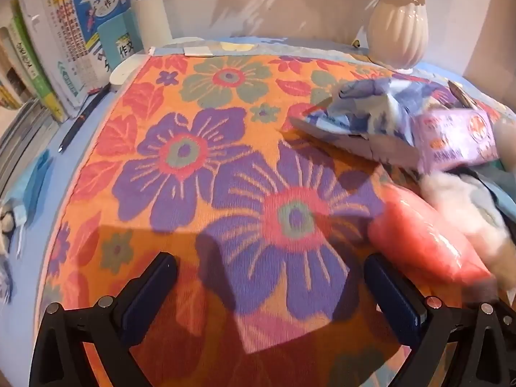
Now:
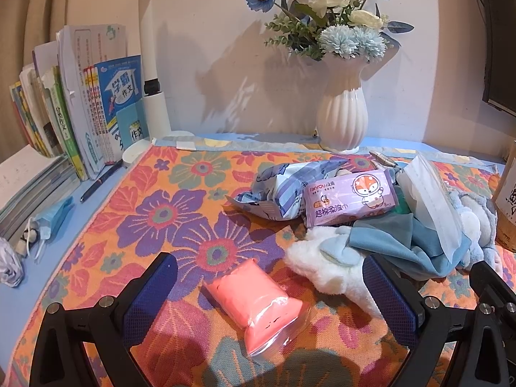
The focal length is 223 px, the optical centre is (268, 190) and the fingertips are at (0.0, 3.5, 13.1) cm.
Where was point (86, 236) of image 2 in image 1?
[69, 211]
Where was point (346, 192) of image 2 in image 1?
[464, 134]
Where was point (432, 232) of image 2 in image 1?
out of view
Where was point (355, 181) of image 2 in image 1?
[469, 121]
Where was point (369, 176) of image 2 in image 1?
[479, 117]
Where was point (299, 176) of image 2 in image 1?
[401, 98]
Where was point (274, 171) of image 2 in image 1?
[378, 87]
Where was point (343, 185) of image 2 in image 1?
[461, 124]
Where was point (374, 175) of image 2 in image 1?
[482, 117]
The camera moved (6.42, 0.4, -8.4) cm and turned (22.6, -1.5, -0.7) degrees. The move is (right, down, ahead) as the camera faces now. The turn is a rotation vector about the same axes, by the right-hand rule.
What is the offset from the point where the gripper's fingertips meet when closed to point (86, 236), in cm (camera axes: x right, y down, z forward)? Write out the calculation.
In image 1: (69, 211)
Lens distortion: too large to triangulate
Depth by eye ≈ 19.1 cm
Right of the camera ≈ -21.3 cm
Down from the camera ≈ 5.4 cm
Offset = (right, down, depth) - fingertips = (-21.3, 5.4, 19.1) - (0.0, 3.5, 13.1) = (-21.3, 1.9, 6.0) cm
If I closed now, would that point be between the fingertips? no
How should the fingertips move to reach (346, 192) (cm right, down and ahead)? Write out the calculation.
In image 1: (464, 134)
Lens distortion: too large to triangulate
Depth by eye ≈ 18.7 cm
Right of the camera ≈ 6.8 cm
Down from the camera ≈ 0.2 cm
Offset = (right, down, depth) - fingertips = (6.8, 0.2, 18.7) - (0.0, 3.5, 13.1) = (6.8, -3.3, 5.6) cm
If I closed now, would that point be between the fingertips? no
